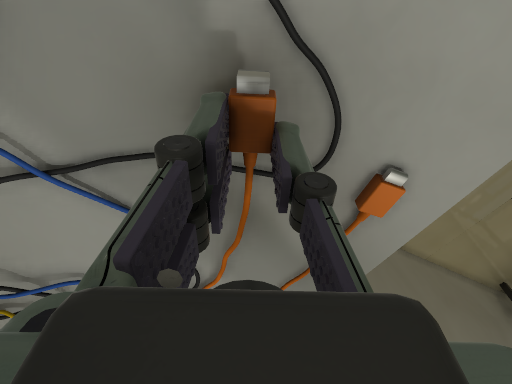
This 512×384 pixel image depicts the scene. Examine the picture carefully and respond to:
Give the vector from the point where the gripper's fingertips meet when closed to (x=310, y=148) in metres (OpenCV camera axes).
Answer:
(0.039, -0.012, 0.057)

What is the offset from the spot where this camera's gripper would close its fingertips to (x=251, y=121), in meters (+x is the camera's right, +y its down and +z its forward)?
(0.001, -0.015, -0.003)

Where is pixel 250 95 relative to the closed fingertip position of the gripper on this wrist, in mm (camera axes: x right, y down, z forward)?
(0, -24, -9)

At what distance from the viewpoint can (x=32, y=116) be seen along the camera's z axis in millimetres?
175

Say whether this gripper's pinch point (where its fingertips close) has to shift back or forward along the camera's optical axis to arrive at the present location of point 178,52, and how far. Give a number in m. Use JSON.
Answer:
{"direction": "forward", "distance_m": 0.021}

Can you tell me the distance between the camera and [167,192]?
0.238ft

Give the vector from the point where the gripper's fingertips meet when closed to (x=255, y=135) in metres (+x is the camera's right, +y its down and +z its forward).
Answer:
(0.002, -0.009, 0.001)

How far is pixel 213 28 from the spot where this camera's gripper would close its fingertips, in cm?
7.1

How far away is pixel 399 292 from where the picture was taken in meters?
1.14

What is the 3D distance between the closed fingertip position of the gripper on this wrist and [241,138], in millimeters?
9

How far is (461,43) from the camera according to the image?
5.89 inches

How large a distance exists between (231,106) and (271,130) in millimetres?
21

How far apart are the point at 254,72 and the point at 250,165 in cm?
4.5

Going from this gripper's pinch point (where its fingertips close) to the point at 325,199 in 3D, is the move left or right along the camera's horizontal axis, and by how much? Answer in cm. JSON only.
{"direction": "right", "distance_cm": 2.6}

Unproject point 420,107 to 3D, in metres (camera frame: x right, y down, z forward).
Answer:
(0.099, -0.051, 0.171)

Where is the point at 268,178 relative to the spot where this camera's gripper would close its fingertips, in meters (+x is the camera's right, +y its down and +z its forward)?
(0.011, 0.007, 0.072)

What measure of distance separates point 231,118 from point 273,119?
0.02 meters

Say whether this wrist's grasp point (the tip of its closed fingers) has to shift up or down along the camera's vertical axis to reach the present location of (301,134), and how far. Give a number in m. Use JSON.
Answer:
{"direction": "up", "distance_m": 0.020}

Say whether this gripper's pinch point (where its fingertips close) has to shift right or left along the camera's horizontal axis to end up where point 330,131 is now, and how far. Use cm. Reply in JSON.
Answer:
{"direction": "right", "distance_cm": 5.0}

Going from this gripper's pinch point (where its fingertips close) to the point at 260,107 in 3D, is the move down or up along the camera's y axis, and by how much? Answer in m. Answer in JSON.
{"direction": "up", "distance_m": 0.020}
